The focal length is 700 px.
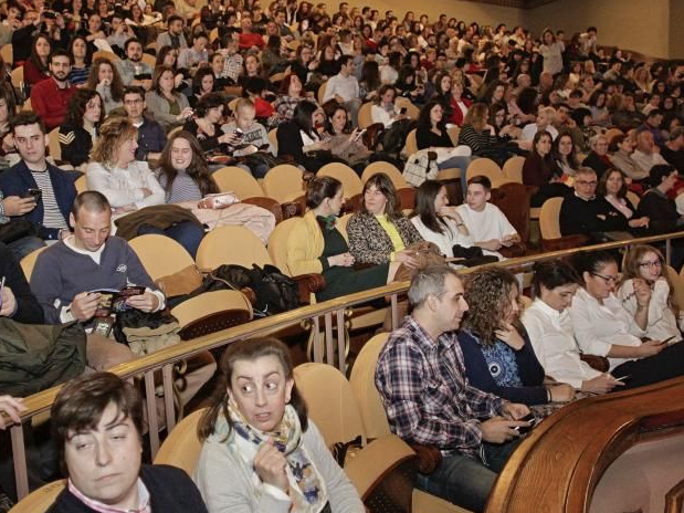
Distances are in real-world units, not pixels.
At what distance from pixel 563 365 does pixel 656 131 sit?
7.04 metres

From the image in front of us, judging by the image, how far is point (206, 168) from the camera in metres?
4.07

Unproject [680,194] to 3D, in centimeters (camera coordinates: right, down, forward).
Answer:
(288, -53, 619)

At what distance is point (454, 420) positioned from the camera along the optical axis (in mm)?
2218

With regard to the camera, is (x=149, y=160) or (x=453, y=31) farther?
(x=453, y=31)

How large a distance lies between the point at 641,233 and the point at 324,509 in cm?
435

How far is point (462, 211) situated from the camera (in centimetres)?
461

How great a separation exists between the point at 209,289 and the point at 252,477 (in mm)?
1489

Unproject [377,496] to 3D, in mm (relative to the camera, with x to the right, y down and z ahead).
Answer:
(93, 648, 1908)

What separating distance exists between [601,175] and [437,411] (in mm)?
4982

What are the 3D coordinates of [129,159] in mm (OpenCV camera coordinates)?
(-1155, -525, 3760)

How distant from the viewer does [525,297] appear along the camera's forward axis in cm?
329

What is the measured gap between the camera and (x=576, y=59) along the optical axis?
1269 centimetres

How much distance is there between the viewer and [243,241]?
3.43 m

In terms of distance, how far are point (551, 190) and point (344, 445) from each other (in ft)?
13.0

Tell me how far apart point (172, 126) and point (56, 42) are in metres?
2.44

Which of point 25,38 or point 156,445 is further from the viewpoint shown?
point 25,38

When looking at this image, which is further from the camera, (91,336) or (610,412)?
(91,336)

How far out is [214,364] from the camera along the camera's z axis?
2.64 metres

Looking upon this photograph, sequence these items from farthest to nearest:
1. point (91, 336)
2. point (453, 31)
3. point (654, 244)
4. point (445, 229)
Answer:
1. point (453, 31)
2. point (654, 244)
3. point (445, 229)
4. point (91, 336)

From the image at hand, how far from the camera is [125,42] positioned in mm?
7351

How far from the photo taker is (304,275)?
3439 mm

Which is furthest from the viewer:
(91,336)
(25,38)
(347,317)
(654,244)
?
(25,38)
